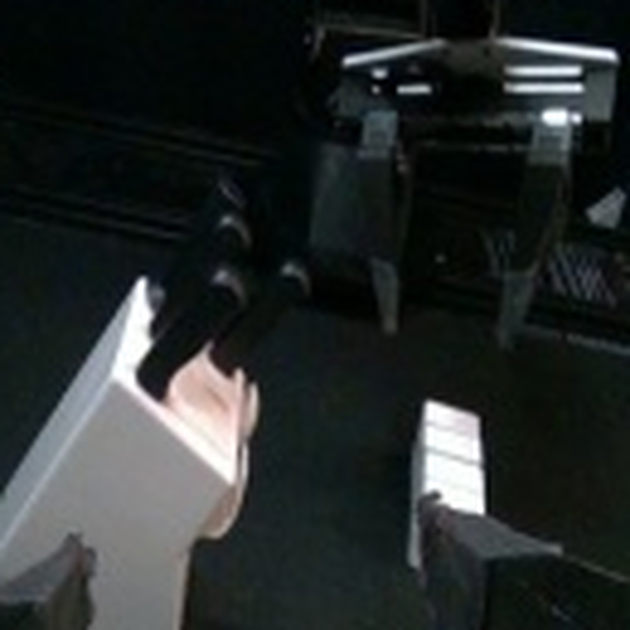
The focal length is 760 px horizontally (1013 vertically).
Relative to the camera, pixel <191, 501> sits at a depth of 33 centimeters.
Between pixel <167, 7> and pixel <268, 627>, the one more in the foreground is pixel <268, 627>.
Depth comparison of pixel <162, 7> and pixel <346, 186>: the farther is pixel <162, 7>.
